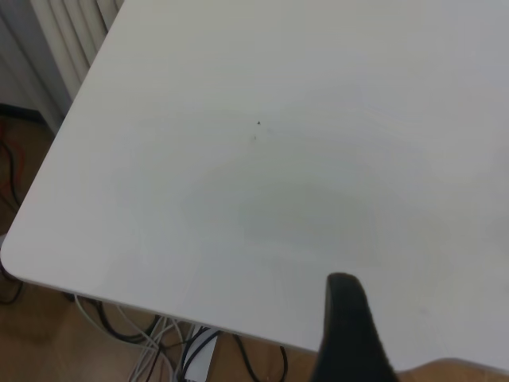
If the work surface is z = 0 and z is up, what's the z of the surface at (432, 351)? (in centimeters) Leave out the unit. 0.0
